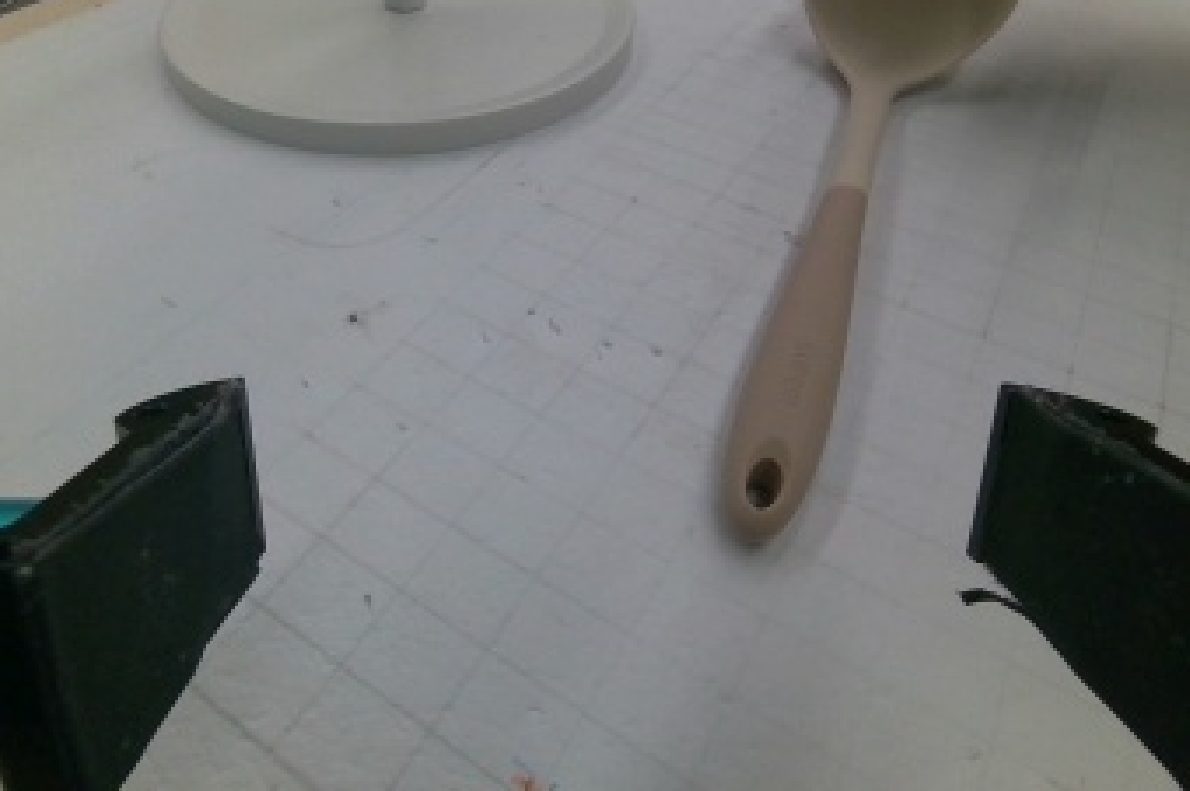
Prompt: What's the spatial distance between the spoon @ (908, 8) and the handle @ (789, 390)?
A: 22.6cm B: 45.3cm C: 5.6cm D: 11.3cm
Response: A

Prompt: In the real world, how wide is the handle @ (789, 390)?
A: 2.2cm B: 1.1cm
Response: A

